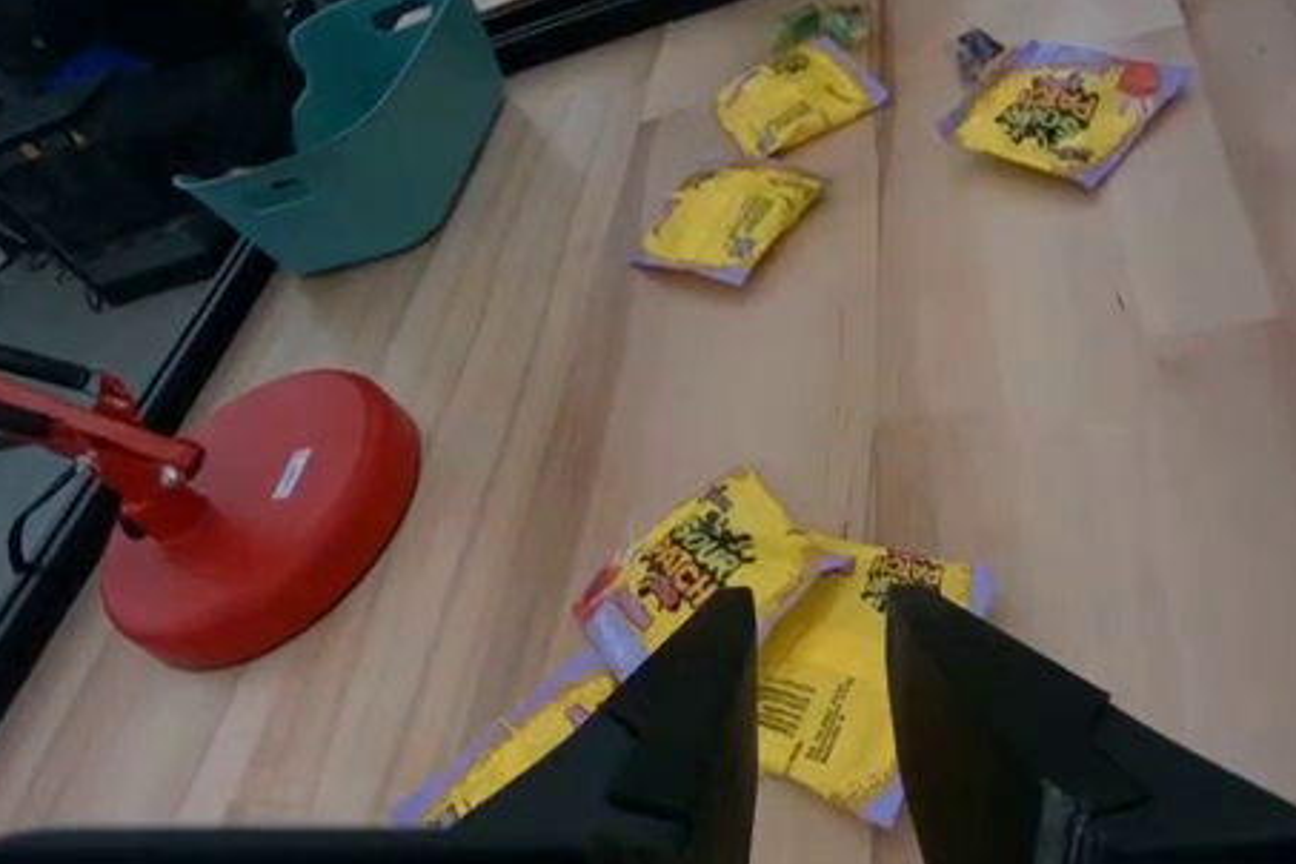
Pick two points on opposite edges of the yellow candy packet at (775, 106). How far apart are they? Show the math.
True size ≈ 7.5 cm
Opposite edges: (727, 131), (860, 64)
Size in the image = √((860 − 727)² + (131 − 64)²) = 149 px
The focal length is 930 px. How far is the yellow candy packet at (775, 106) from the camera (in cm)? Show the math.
Depth = focal length × true size ÷ size in the image = 930 × 7.5 ÷ 149 = 46.8 cm
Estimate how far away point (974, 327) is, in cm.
34.2
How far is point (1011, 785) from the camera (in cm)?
6.9
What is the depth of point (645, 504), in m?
0.345
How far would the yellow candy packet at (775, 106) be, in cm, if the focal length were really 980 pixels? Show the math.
Depth = focal length × true size ÷ size in the image = 980 × 7.5 ÷ 149 = 49.3 cm
